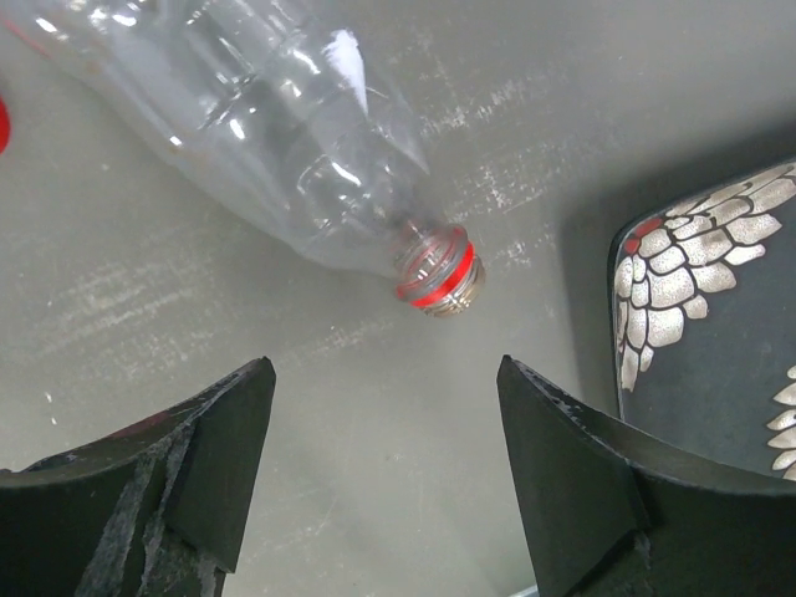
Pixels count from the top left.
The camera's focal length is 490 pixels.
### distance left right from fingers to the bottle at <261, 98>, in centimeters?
left 4.1

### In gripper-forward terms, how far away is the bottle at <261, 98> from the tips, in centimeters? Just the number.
7.4

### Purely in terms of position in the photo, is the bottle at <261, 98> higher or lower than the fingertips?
higher

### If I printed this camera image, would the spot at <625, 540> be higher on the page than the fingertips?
no

